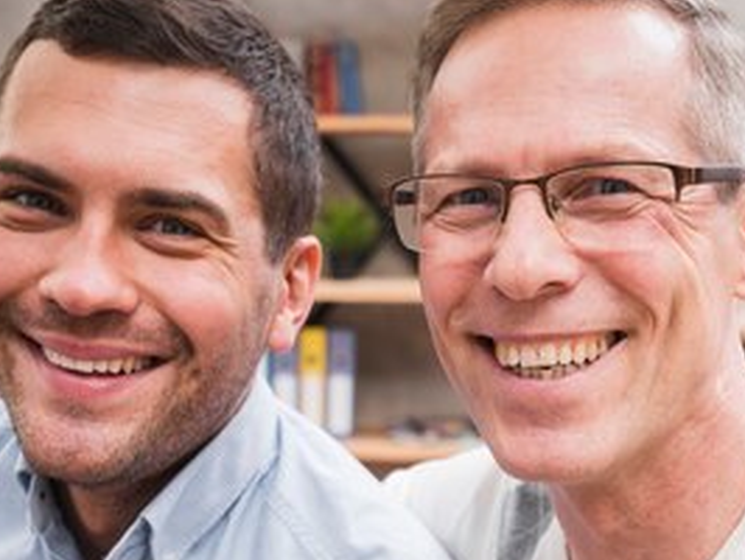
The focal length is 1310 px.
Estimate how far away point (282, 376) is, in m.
3.443
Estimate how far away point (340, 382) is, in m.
3.449
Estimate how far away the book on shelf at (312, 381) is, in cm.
343.6
